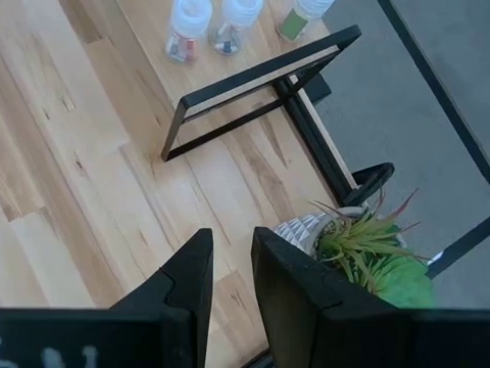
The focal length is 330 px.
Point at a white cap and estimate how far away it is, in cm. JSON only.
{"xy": [185, 18], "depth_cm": 26.4}
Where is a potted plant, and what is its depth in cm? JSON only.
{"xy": [353, 240], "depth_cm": 30.9}
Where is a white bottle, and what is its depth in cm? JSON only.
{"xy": [294, 26], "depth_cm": 32.7}
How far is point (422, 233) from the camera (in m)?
1.402
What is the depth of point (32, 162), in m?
0.412
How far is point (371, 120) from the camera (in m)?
1.453
